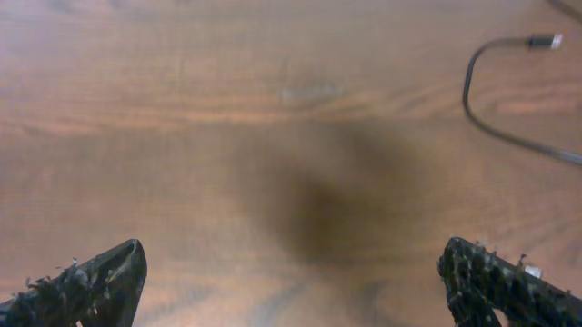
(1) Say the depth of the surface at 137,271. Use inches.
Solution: 3.5
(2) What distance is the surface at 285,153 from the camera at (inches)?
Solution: 13.1
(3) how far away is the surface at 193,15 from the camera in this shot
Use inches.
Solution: 17.4
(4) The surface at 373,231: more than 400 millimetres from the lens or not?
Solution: No.
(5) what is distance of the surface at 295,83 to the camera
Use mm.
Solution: 379
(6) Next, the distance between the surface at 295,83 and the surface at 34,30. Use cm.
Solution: 39.6
